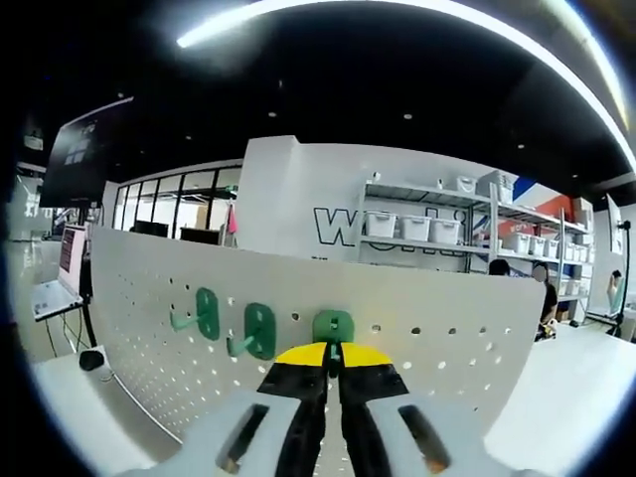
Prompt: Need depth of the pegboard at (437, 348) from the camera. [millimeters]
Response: 113mm

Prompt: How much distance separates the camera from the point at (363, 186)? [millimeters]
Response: 2000mm

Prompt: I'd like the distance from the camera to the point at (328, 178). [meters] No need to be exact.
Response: 2.70m

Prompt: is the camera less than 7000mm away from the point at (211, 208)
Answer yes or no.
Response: yes

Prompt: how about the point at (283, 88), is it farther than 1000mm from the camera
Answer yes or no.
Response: yes

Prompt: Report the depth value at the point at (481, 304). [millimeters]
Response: 109mm

